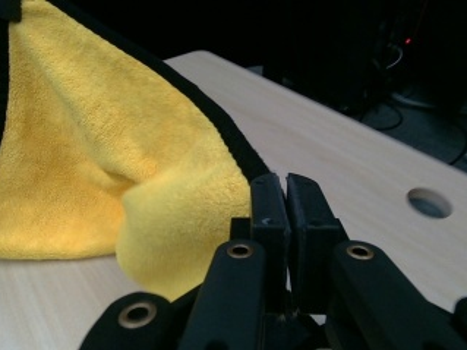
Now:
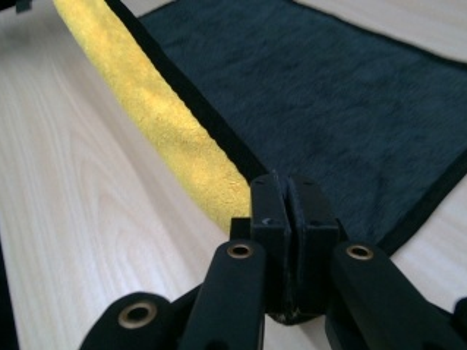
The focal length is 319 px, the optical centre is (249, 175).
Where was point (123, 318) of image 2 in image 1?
on the gripper
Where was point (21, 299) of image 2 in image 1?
out of view
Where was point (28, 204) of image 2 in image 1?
out of view
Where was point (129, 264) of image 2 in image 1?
out of view
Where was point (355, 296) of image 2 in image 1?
on the gripper
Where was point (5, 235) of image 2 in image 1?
out of view
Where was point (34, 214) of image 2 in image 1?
out of view
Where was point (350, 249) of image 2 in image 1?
on the gripper
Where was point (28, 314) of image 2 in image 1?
out of view
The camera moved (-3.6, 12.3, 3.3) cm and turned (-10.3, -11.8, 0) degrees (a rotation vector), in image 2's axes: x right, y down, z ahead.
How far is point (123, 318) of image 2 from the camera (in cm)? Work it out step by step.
In image 1: it moves with the camera, so can't triangulate
Estimated depth: about 5.3 cm
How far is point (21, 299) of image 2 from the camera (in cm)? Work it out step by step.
In image 1: out of view, so can't triangulate
Estimated depth: about 18.1 cm
